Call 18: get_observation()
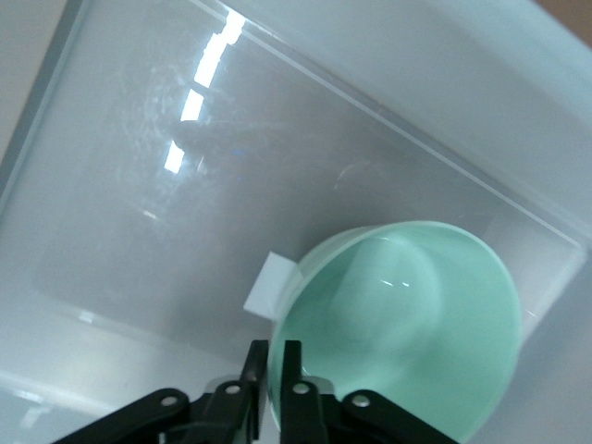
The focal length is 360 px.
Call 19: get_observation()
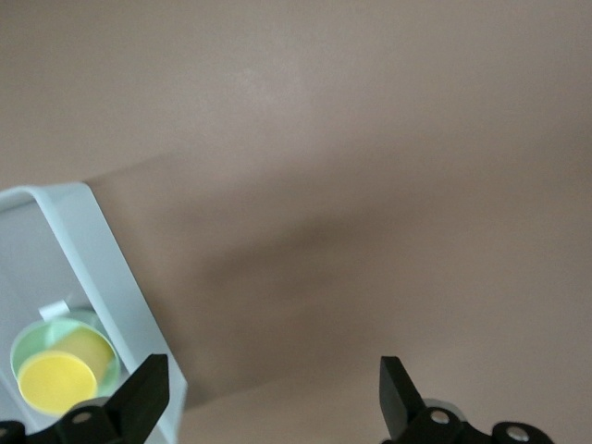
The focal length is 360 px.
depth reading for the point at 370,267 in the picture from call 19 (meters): 0.43
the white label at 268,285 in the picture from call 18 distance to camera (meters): 0.19
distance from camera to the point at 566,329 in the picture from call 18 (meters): 0.22
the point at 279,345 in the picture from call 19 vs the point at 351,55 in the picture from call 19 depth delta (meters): 0.09
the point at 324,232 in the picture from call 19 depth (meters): 0.42
